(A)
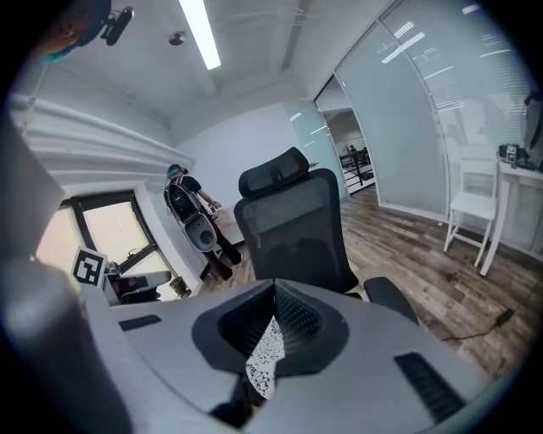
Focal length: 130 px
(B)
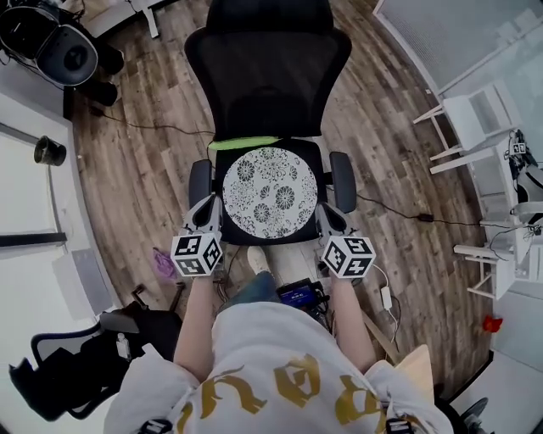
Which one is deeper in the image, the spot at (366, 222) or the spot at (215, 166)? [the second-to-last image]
the spot at (215, 166)
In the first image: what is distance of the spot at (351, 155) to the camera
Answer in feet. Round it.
9 ft
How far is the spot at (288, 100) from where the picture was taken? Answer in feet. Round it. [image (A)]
7 ft
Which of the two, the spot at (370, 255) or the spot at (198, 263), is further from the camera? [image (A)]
the spot at (198, 263)
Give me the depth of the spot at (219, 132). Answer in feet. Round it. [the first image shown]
7 ft
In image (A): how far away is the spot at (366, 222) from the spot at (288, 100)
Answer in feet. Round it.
9 ft
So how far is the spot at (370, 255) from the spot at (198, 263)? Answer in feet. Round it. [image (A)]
8 ft
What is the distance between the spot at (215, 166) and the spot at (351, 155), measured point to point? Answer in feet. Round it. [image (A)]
10 ft
